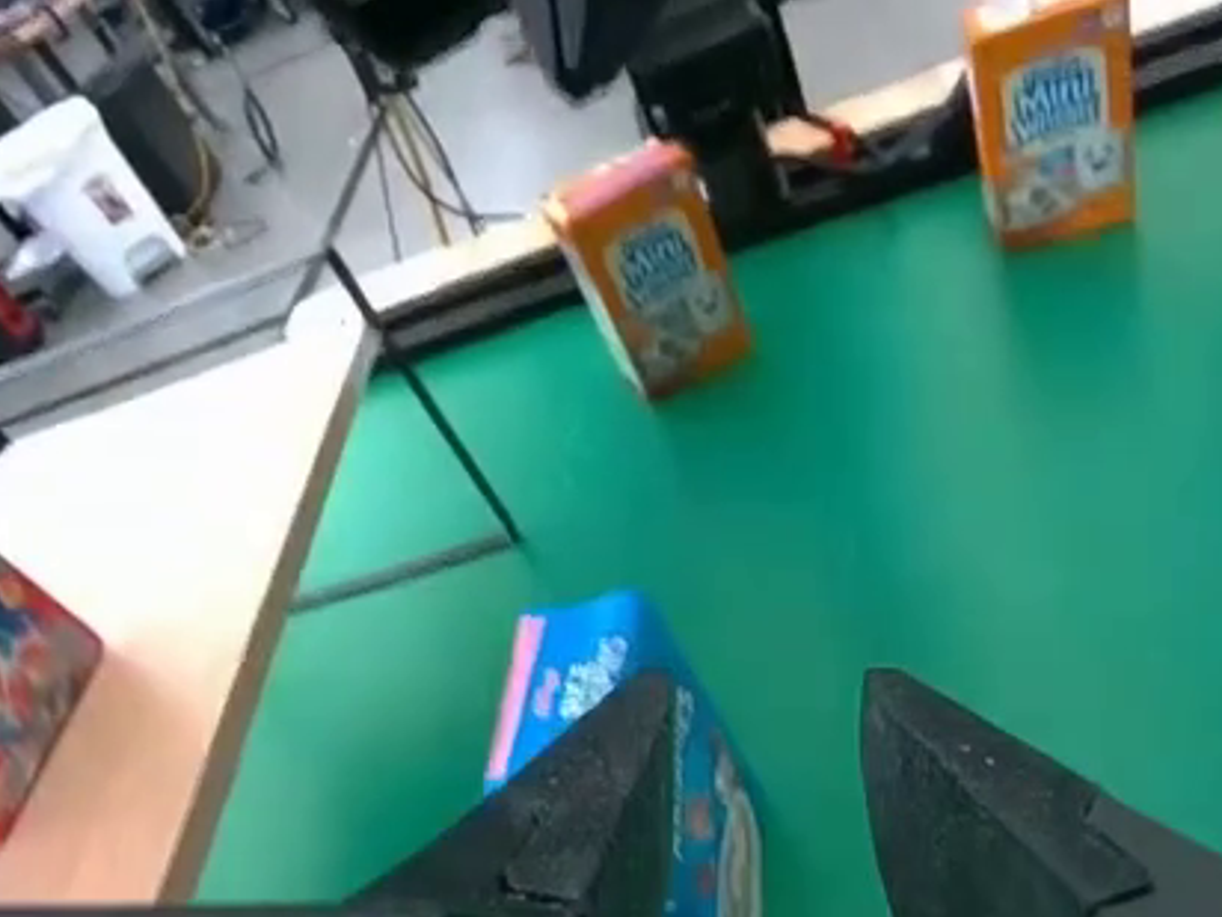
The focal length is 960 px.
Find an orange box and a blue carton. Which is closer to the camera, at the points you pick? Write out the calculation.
Orange box: at (630, 218), depth ≈ 48.5 cm
Blue carton: at (597, 639), depth ≈ 26.6 cm
Comparison: 26.6 < 48.5
Closer: blue carton
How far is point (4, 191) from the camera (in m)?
3.309
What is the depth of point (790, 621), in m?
0.412
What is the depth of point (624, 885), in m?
0.071
